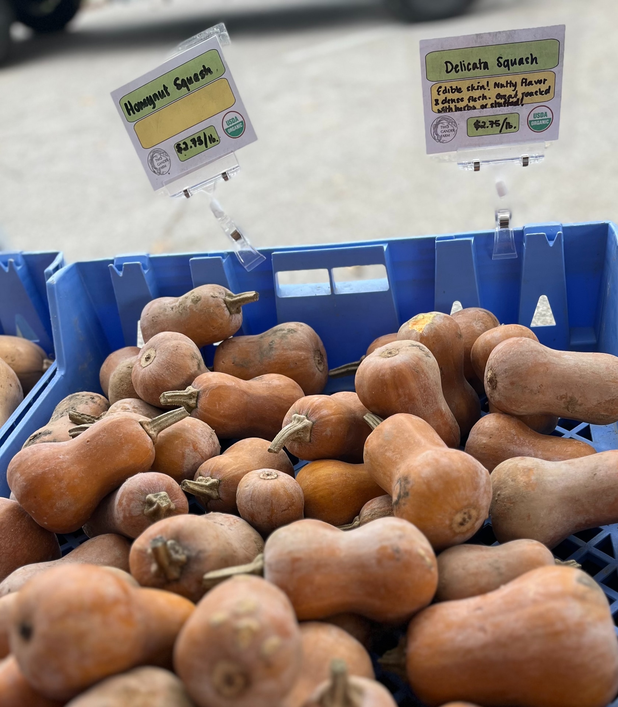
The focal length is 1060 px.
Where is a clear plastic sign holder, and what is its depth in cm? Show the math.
Pixel: (215, 173)
Opposite edges: (196, 35), (245, 268)
Apparent span = sqrt((245 - 196)**2 + (268 - 35)**2) = 238 px
Physical span ~ 25.2 cm
Distance from the camera = focal length * physical span / apparent span = 1060 * 25.2 / 238 = 112.2 cm
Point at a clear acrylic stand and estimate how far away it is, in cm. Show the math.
Pixel: (495, 159)
Opposite edges: (496, 146), (505, 258)
Apparent span = sqrt((505 - 496)**2 + (258 - 146)**2) = 112 px
Physical span ~ 11.3 cm
Distance from the camera = focal length * physical span / apparent span = 1060 * 11.3 / 112 = 106.9 cm
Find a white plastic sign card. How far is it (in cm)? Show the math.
Pixel: (184, 113)
Opposite edges: (143, 164), (226, 63)
Apparent span = sqrt((226 - 143)**2 + (164 - 63)**2) = 131 px
Physical span ~ 13.4 cm
Distance from the camera = focal length * physical span / apparent span = 1060 * 13.4 / 131 = 108.4 cm
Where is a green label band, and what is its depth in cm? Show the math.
Pixel: (493, 59)
Opposite edges: (425, 66), (559, 52)
Apparent span = sqrt((559 - 425)**2 + (66 - 52)**2) = 135 px
Physical span ~ 13.1 cm
Distance from the camera = focal length * physical span / apparent span = 1060 * 13.1 / 135 = 102.9 cm
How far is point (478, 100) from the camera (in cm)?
104.8
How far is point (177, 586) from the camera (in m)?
0.807
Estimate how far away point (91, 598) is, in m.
0.720
